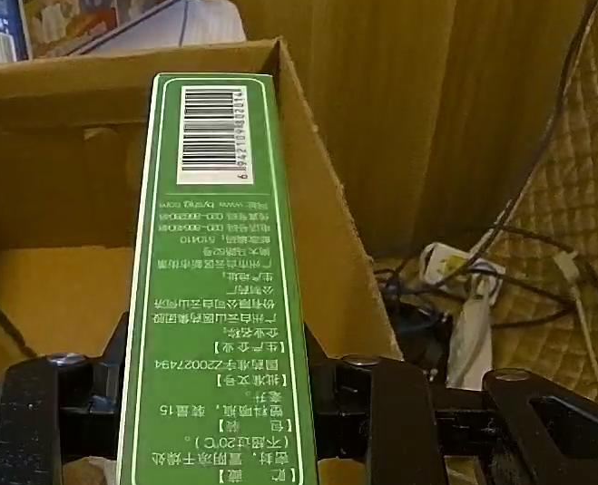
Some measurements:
### Which has more distance from the camera: the spot at pixel (181, 464) or the spot at pixel (480, 184)? Reply in plain English.
Between the spot at pixel (480, 184) and the spot at pixel (181, 464), the object deeper in the scene is the spot at pixel (480, 184).

### Quick one: the spot at pixel (486, 107) nearer the lens than the spot at pixel (109, 75)? Return a boolean.
false

### Work out whether the spot at pixel (446, 160) or the spot at pixel (165, 336) is the more distant one. Reply in plain English.
From the camera's viewpoint, the farther of the spot at pixel (446, 160) and the spot at pixel (165, 336) is the spot at pixel (446, 160).

### How much distance separates the camera from the spot at pixel (303, 478)? Roughly is fine. Reply in plain English.
In camera coordinates, the spot at pixel (303, 478) has a depth of 0.09m.

